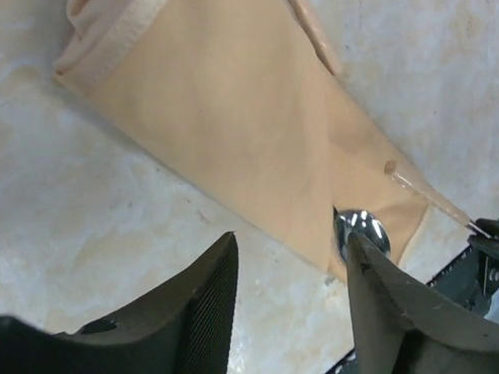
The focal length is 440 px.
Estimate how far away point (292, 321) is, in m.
0.278
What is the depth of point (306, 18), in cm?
21.2
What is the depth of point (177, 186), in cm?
19.5
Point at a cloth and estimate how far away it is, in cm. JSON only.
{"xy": [189, 61], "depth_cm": 15.0}
